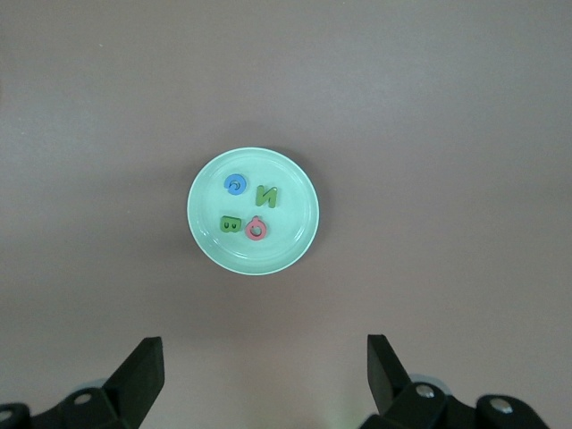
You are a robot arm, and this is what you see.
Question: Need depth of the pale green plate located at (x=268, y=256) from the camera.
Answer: 55.3 cm.

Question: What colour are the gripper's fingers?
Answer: The gripper's fingers are black.

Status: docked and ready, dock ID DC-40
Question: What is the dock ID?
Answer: DC-40

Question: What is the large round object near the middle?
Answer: It is a plate with small letter-shaped pieces on it.

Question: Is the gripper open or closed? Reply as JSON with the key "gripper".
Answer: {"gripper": "open"}

